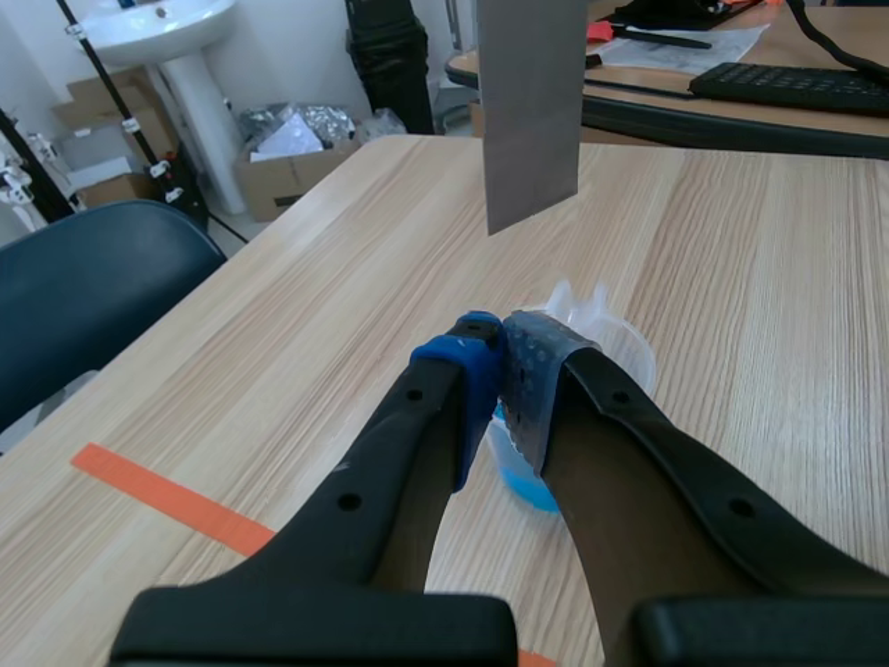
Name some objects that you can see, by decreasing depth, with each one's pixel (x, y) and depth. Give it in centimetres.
- cardboard box: [268, 188]; 207.6 cm
- black trash bin: [388, 45]; 207.1 cm
- white paper sheet: [295, 138]; 205.3 cm
- cardboard box: [122, 188]; 192.8 cm
- white pedestal sink: [171, 35]; 185.2 cm
- white paper sheet: [728, 46]; 71.3 cm
- black keyboard: [839, 91]; 53.2 cm
- dark blue chair: [77, 291]; 52.3 cm
- clear plastic cup: [618, 339]; 27.5 cm
- gray metal plate: [532, 52]; 15.3 cm

